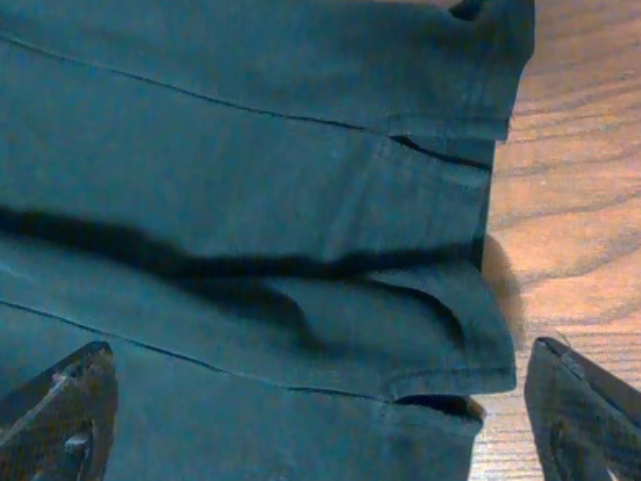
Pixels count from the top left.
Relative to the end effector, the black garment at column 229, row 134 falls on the left.
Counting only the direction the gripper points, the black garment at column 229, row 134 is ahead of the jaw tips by 0.153 m.
